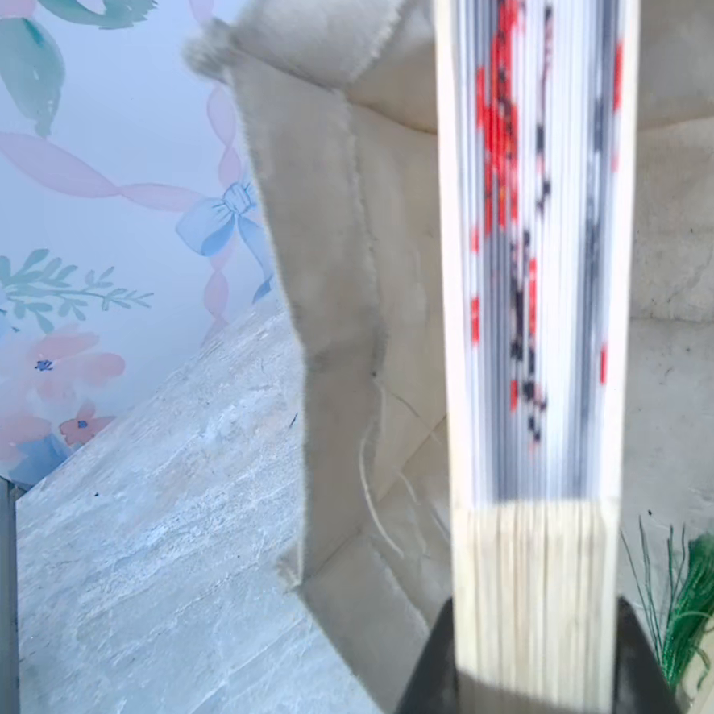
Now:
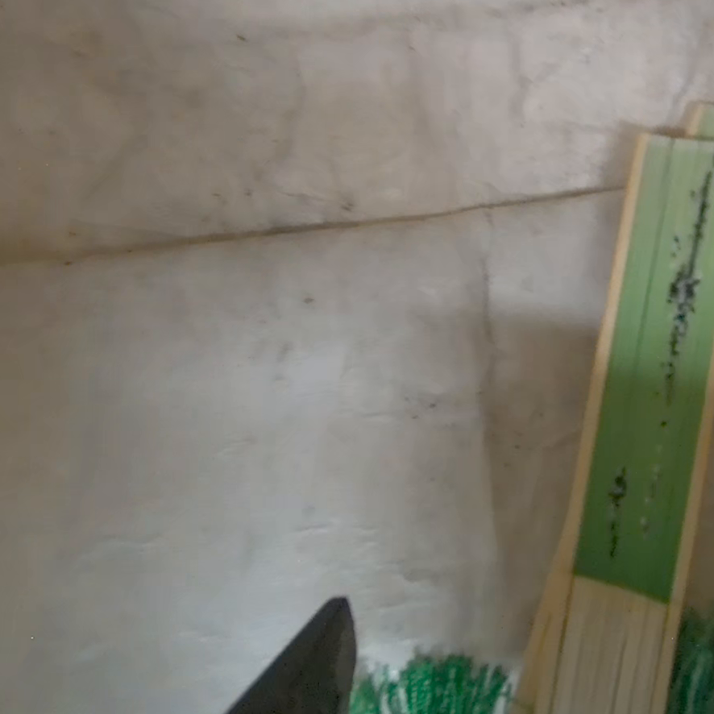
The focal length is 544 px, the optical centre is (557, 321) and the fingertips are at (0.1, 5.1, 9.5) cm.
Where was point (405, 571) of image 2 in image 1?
[704, 495]
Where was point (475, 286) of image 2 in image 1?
out of view
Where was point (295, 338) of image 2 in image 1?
[676, 366]
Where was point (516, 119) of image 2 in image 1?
out of view
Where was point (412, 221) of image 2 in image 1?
out of view
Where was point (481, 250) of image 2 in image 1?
out of view
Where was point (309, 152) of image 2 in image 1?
[705, 286]
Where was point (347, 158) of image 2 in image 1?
out of view
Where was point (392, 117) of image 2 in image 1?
out of view
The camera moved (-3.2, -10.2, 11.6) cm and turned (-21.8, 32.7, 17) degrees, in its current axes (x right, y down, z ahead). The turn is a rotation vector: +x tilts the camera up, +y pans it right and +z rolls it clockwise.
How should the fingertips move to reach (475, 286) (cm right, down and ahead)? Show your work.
Same point in image 1: out of view, so can't triangulate
Depth: about 14.7 cm
Right of the camera = (x - centre x) * depth / focal length = (475 - 557) * 14.7 / 544 = -2.2 cm
Down from the camera = (y - centre y) * depth / focal length = (286 - 321) * 14.7 / 544 = -0.9 cm
Offset = (right, down, depth) - fingertips = (-2.2, -0.9, 14.7) - (0.1, 5.1, 9.5) = (-2.3, -6.0, 5.2) cm
Between the fingers? no
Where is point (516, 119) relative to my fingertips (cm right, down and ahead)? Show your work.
Same point in image 1: out of view, so can't triangulate
Depth: about 14.7 cm
Right of the camera: about -1.1 cm
Down from the camera: about -5.1 cm
Offset = (right, down, depth) - fingertips = (-1.1, -5.1, 14.7) - (0.1, 5.1, 9.5) = (-1.2, -10.2, 5.2) cm
Between the fingers? no
